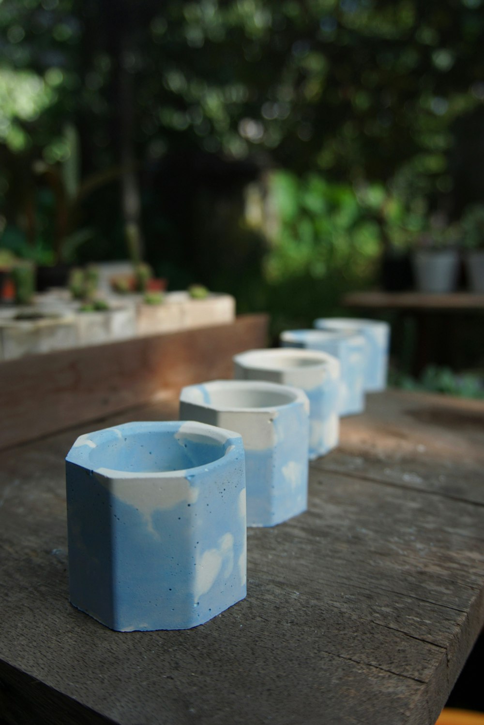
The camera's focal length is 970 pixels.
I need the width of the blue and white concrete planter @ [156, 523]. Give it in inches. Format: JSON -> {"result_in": 3.1}
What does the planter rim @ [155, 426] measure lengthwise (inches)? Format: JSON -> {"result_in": 3.2}
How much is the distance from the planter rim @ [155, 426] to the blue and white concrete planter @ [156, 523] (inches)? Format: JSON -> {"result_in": 2.7}
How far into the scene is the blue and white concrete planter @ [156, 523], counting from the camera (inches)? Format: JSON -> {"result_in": 16.4}
